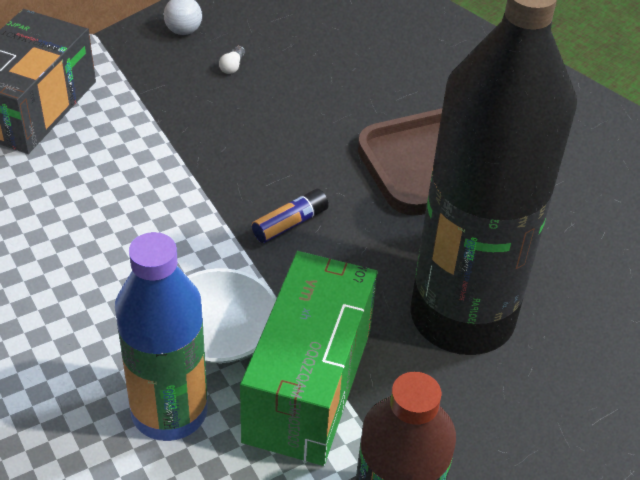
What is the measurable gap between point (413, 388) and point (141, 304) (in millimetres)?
183

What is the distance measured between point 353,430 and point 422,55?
0.475m

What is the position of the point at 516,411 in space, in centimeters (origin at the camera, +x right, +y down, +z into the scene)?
(15.1, 13.2, 82.8)

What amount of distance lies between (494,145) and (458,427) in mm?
233

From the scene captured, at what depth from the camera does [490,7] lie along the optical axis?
9.069 ft

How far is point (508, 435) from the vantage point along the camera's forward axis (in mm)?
812

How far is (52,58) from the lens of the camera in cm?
99.1

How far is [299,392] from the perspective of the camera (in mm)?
737

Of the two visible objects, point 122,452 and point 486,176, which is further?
point 122,452

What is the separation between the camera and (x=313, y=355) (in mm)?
759

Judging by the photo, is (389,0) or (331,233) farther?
(389,0)

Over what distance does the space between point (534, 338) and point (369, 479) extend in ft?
0.800

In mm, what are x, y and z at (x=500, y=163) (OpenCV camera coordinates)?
(119, -51, 712)

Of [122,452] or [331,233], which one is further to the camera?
[331,233]

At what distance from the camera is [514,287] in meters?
0.814

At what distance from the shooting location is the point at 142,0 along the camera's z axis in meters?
1.557

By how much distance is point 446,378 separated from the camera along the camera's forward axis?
0.846 meters
